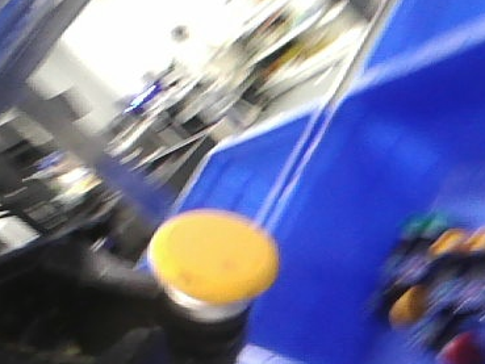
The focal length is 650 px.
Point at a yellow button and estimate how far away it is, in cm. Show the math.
Location: (217, 258)
Endpoints: (149, 257), (277, 257)
Apparent span = 277 - 149 = 128 px
Real span ≈ 3.8 cm
Distance = focal length * real span / apparent span = 650 * 3.8 / 128 = 19.3 cm
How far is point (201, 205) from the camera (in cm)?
105.8
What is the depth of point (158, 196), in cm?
108.5
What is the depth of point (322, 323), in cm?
66.6
